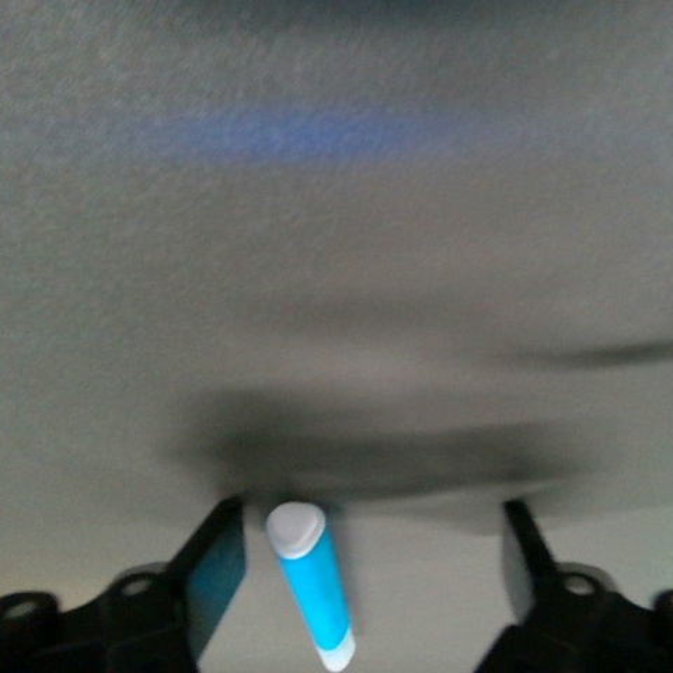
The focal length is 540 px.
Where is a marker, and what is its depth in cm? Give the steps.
Position in the image: (311, 581)
Edge pixels: (292, 594), (340, 578)
Apparent span = sqrt((340 - 292)^2 + (594 - 578)^2) = 51 px
Real span ≈ 1.4 cm
Depth = focal length * real span / apparent span = 540 * 1.4 / 51 = 14.8 cm
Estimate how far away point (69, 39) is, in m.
0.063
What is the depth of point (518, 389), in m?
0.109
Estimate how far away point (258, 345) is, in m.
0.100
